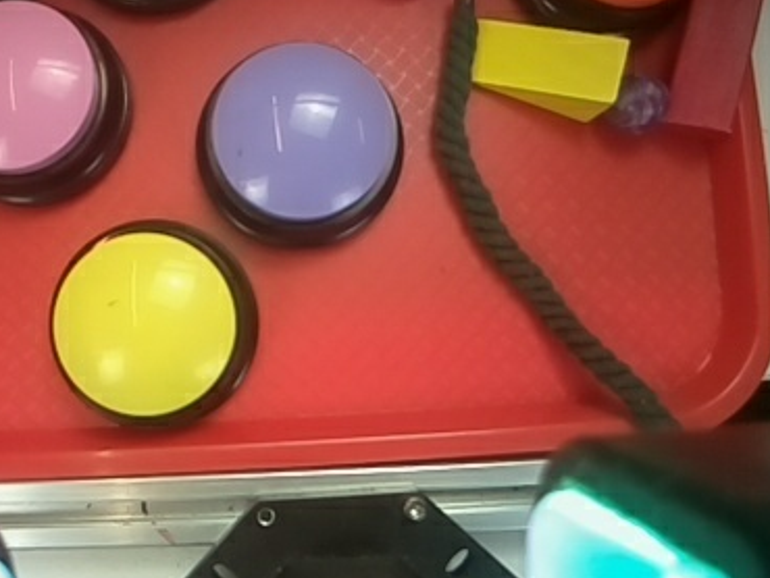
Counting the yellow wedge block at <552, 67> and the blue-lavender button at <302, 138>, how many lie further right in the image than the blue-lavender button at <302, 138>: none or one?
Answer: One
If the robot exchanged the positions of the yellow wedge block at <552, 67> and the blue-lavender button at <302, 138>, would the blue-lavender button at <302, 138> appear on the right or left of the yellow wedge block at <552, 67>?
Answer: Right
